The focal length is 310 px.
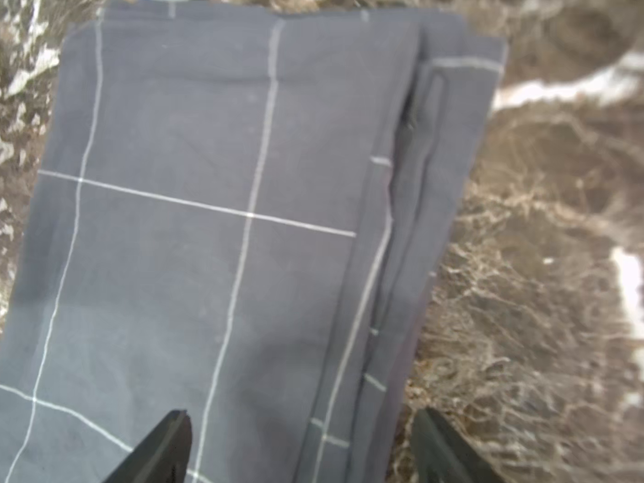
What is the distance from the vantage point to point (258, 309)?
116mm

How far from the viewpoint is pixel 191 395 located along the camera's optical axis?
0.383 ft

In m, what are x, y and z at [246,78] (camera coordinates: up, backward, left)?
(0.060, -0.122, 0.030)

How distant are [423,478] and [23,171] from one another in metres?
0.25

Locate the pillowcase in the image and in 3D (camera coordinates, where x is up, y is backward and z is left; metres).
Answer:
[194, 169], at (0.028, -0.125, 0.053)

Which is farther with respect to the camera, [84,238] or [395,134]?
[84,238]

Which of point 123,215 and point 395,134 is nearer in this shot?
point 395,134

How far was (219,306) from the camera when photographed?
119mm

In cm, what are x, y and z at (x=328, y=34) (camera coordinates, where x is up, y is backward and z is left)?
(7.0, -11.5, -0.2)

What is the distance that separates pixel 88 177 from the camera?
0.14m

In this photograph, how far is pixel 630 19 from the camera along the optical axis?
112 mm

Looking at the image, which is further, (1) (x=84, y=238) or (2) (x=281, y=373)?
(1) (x=84, y=238)

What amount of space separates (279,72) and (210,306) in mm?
89

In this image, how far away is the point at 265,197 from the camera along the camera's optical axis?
4.67 inches

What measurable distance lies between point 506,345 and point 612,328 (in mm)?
30

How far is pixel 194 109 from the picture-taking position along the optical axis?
0.410 feet

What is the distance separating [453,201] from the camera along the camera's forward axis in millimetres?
107

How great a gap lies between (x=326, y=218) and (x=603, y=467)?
113mm
